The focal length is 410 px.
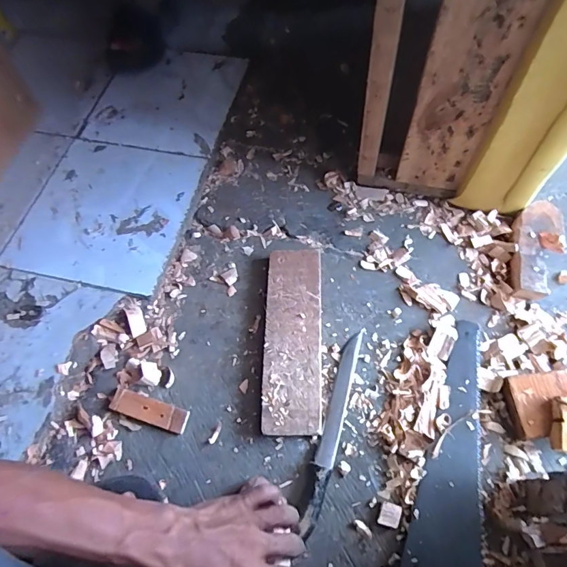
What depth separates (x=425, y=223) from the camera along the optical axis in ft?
2.24

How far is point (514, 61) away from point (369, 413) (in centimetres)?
48.2

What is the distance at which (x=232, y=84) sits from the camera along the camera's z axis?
0.85 metres

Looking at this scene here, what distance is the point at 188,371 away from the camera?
2.061 ft

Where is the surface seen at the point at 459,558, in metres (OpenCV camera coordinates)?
(0.203, 0.311, 0.487)

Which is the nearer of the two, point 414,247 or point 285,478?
point 285,478

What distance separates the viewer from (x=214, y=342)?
64.2 cm

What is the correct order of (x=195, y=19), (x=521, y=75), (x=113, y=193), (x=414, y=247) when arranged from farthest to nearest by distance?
(x=195, y=19) > (x=113, y=193) > (x=414, y=247) > (x=521, y=75)

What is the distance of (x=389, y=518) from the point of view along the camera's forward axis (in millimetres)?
521

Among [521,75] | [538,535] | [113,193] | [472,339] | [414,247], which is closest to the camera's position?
[521,75]

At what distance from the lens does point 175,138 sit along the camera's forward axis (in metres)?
0.80

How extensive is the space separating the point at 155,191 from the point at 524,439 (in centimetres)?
69.7

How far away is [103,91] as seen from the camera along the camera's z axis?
2.736ft

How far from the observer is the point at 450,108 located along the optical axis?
20.65 inches

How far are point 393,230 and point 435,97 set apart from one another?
0.23m

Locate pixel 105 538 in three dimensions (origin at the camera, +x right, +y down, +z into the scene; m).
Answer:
(-0.160, 0.229, 0.399)

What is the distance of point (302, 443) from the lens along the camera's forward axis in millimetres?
574

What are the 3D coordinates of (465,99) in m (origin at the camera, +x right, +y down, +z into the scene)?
(0.241, -0.244, 0.510)

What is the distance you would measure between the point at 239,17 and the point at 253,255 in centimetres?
61.3

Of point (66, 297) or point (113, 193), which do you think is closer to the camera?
point (66, 297)

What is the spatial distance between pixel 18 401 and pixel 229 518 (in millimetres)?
373

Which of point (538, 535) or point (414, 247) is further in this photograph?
point (414, 247)

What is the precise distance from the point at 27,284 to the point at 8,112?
322 millimetres
